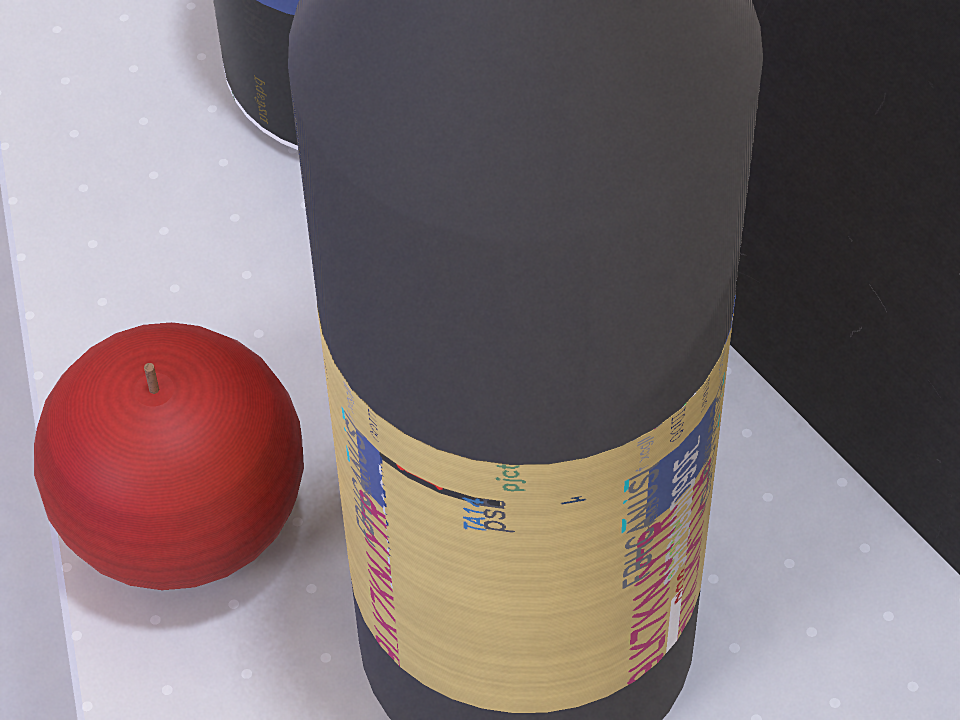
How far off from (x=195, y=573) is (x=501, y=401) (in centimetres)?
17.3

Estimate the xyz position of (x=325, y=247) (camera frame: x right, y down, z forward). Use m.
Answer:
(-0.030, -0.022, 0.489)

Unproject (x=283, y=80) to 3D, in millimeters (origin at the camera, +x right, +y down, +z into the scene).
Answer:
(-56, -79, 721)

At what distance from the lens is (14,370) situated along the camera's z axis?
60.50 inches

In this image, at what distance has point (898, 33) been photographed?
1.820 feet

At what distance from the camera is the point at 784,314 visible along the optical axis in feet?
2.21

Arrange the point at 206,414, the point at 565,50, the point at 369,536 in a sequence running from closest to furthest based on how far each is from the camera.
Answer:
the point at 565,50 → the point at 369,536 → the point at 206,414

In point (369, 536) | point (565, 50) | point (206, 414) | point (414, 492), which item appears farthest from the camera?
point (206, 414)

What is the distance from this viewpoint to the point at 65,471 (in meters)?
0.63

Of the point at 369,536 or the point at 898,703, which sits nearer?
the point at 369,536

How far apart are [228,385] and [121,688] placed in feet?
0.28

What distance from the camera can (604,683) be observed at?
60.3 centimetres

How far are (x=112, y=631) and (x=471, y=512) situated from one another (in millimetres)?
170

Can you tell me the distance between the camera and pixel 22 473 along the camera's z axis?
1497 millimetres

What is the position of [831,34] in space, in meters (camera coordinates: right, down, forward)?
(0.080, -0.074, 0.578)

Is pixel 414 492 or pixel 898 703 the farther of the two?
pixel 898 703

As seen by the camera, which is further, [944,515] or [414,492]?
[944,515]

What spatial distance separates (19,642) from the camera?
1436 millimetres

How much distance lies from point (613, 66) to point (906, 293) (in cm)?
19.9

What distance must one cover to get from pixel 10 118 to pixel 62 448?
0.16m

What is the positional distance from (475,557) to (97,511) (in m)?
0.13

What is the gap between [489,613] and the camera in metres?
0.57

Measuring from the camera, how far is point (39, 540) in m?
1.47
